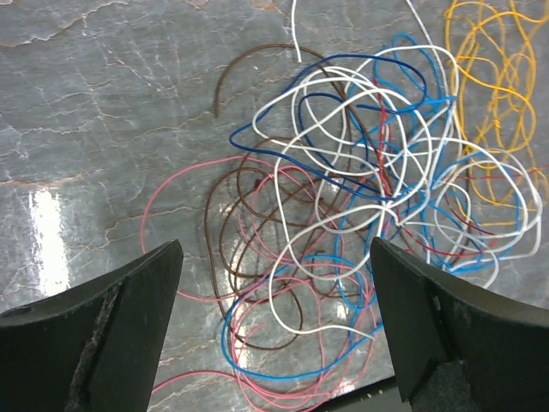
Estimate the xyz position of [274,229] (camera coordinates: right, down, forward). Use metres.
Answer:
(-0.004, 0.016, 0.238)

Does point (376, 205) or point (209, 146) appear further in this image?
point (376, 205)

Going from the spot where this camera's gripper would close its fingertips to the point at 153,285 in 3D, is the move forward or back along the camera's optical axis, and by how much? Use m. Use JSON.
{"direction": "back", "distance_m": 0.034}

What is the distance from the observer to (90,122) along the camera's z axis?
0.190 meters

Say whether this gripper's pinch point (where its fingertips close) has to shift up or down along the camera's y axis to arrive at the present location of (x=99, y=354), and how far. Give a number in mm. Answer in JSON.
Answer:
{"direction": "down", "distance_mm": 17}

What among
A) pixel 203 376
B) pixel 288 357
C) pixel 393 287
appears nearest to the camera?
pixel 393 287

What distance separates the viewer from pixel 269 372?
0.790 feet

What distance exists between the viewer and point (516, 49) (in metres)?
0.345

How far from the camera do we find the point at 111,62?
19.3 centimetres

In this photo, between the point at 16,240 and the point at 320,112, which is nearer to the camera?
the point at 16,240

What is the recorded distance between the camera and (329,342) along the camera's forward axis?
0.261 metres

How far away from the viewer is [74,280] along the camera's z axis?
0.619 ft

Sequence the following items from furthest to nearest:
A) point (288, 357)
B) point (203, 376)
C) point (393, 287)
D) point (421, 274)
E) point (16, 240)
point (288, 357)
point (203, 376)
point (16, 240)
point (393, 287)
point (421, 274)

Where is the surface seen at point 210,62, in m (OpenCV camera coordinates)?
(-0.045, -0.094, 0.216)

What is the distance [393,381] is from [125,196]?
0.871 ft

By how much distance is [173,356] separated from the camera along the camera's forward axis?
213mm

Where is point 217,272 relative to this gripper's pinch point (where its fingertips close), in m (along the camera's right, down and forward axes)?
(-0.039, 0.025, 0.073)

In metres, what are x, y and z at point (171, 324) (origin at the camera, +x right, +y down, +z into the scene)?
(-0.068, 0.074, 0.211)

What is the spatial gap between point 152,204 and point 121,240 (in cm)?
2.8

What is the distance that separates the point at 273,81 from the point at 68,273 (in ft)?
0.577

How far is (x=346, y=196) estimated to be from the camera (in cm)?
26.1

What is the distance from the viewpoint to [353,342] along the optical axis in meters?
0.271

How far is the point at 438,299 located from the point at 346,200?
0.177 m

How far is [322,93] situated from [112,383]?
22.2 cm

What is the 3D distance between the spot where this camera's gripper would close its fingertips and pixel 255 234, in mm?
81

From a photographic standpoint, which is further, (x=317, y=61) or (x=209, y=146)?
(x=317, y=61)

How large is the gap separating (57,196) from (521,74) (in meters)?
0.432
